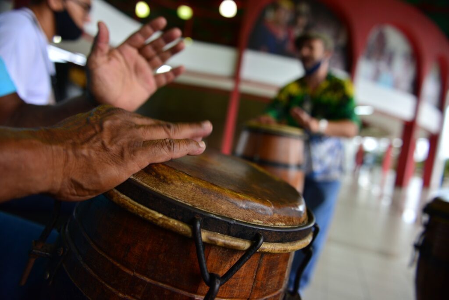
the barrel-shaped drum @ column 275, row 150 z distance from camera: 1.36 m
Euclidean the metal drum rim @ column 221, row 236–the black face mask @ column 66, row 26: 1.13 m
depth reading for the metal drum rim @ column 221, row 236: 0.54 m
more remote of the black face mask @ column 66, row 26 and point column 137, row 165: the black face mask @ column 66, row 26
camera-to-point column 283, row 237 distance: 0.59 m
